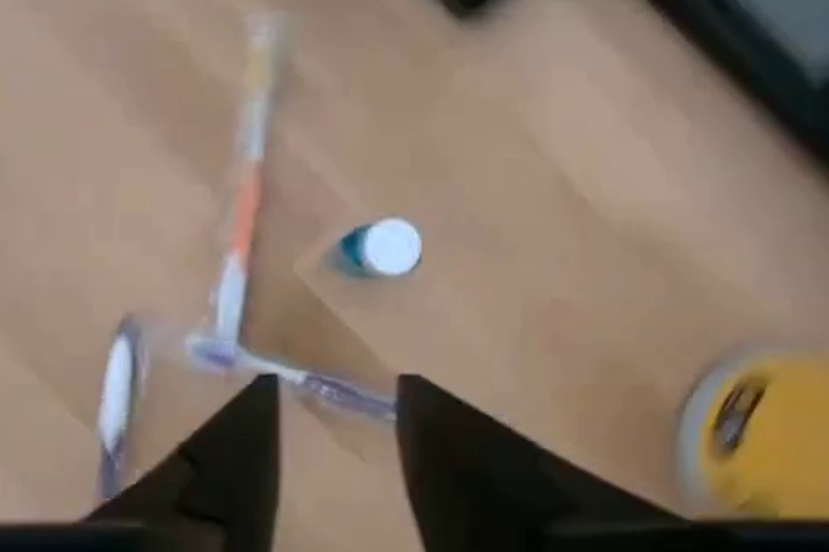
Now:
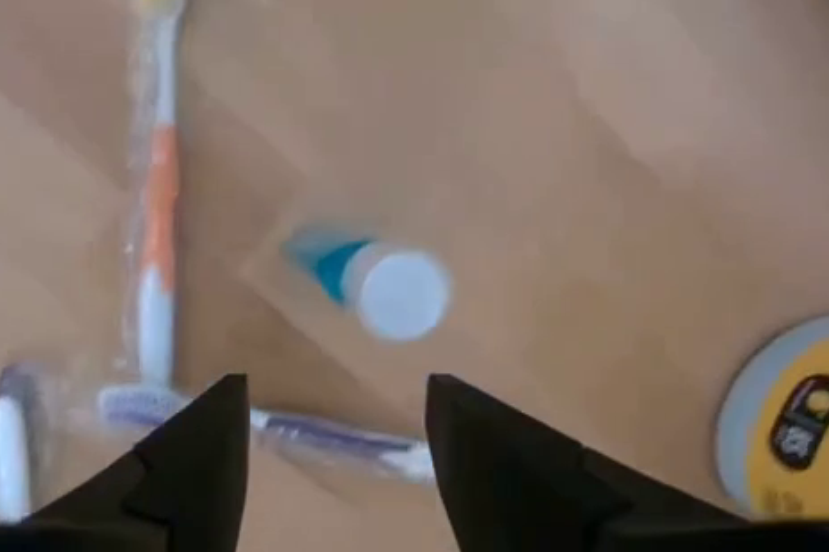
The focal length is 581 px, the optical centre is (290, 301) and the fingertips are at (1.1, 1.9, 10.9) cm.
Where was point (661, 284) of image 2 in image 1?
[620, 310]
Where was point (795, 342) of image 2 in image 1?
[728, 368]
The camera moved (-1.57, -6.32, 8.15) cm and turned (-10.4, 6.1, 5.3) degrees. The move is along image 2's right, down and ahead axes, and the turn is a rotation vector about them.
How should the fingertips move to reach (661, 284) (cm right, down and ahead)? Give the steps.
Match in image 1: (620, 310)
Lens distortion: small
With the camera's turn undone = (620, 310) rotated by (10.4, -6.1, -5.3) degrees = (542, 179)
Parallax in x = 542 - 661 = -119 px
Pixels from centre = 542 - 290 = 252 px
Depth = (focal length * move right - pixels from centre * move ahead) / parallax = (581 * (-1.57) - 252 * 8.15) / (-119) = (-912.17 - 2053.8) / (-119) = -2965.97 / (-119) = 24.9 cm
Right of the camera: about 16.1 cm
Down from the camera: about -0.7 cm
From the fingertips = (right, down, depth) - fingertips = (16.1, -0.7, 24.9) - (1.1, 1.9, 10.9) = (15.0, -2.6, 14.0) cm
Between the fingers? no
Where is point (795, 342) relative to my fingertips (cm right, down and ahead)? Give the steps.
Match in image 1: (728, 368)
Lens distortion: small
With the camera's turn undone = (728, 368) rotated by (10.4, -6.1, -5.3) degrees = (638, 226)
Parallax in x = 638 - 795 = -157 px
Pixels from centre = 638 - 290 = 348 px
Depth = (focal length * move right - pixels from centre * move ahead) / parallax = (581 * (-1.57) - 348 * 8.15) / (-157) = (-912.17 - 2836.2) / (-157) = -3748.37 / (-157) = 23.9 cm
Right of the camera: about 21.1 cm
Down from the camera: about 1.7 cm
From the fingertips = (right, down, depth) - fingertips = (21.1, 1.7, 23.9) - (1.1, 1.9, 10.9) = (20.0, -0.2, 13.0) cm
Between the fingers? no
